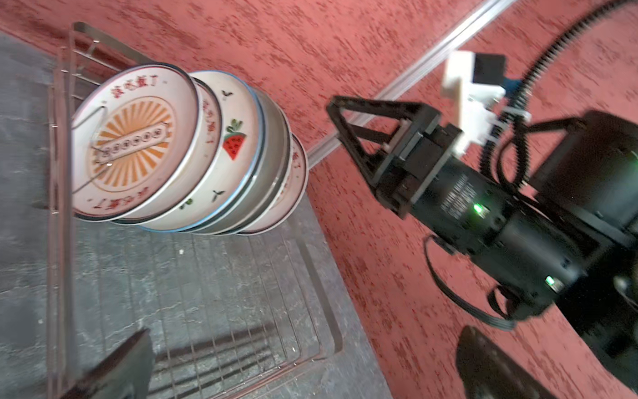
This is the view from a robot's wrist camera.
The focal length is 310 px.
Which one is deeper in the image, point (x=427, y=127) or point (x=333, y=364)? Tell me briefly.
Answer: Point (x=333, y=364).
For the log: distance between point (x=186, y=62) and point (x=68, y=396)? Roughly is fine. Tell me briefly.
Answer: Around 22 inches, point to point.
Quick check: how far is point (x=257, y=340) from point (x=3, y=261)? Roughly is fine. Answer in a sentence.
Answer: It comes to 12 inches.
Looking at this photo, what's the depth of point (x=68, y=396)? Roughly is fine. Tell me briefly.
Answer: 3 inches from the camera.
